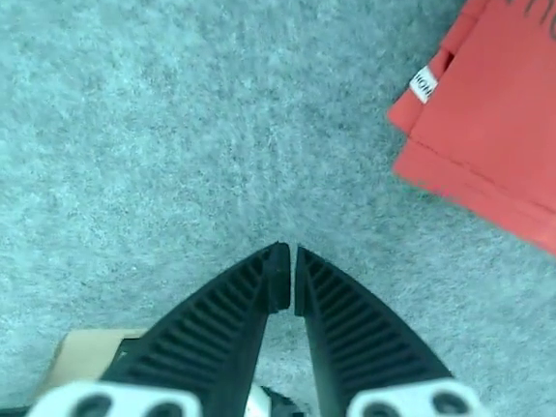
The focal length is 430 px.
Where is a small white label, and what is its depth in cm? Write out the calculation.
Pixel: (424, 83)
Endpoints: (415, 94), (433, 76)
Apparent size = √((433 - 415)² + (94 - 76)²) = 25 px
Physical size ≈ 1.1 cm
Distance = focal length · physical size / apparent size = 430 · 1.1 / 25 = 18.9 cm
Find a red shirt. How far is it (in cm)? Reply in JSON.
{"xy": [541, 117], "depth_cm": 19.3}
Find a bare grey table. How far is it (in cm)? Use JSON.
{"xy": [146, 98], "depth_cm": 21.4}
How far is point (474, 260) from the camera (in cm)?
24.8
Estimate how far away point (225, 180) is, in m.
0.23
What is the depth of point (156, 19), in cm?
20.1
